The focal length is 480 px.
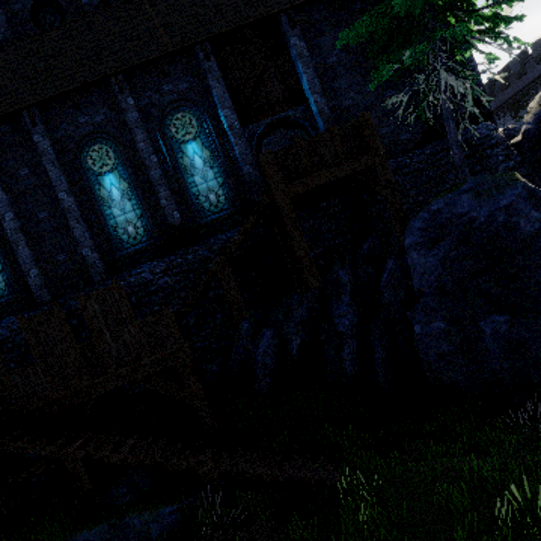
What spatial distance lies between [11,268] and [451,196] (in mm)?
13746

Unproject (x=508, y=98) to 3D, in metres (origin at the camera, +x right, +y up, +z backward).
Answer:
(23.93, 16.66, -53.85)

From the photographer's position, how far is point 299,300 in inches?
601

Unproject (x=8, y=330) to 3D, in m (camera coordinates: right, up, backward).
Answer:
(-8.61, -2.03, -15.32)

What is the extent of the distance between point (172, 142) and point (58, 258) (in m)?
5.52

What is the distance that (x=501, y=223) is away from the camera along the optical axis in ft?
41.9

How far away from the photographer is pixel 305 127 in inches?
700

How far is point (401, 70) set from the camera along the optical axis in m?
18.4

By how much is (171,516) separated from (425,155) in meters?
14.4

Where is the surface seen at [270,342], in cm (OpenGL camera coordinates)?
(-3, -231, -1469)

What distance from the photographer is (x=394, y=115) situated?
18233mm

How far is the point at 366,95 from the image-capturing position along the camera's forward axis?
18177mm

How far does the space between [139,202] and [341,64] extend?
840cm

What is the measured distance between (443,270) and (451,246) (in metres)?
0.68

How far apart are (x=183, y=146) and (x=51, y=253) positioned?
226 inches

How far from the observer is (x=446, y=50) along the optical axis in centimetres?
1633

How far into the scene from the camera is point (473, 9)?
49.1ft

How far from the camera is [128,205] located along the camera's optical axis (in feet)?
55.3
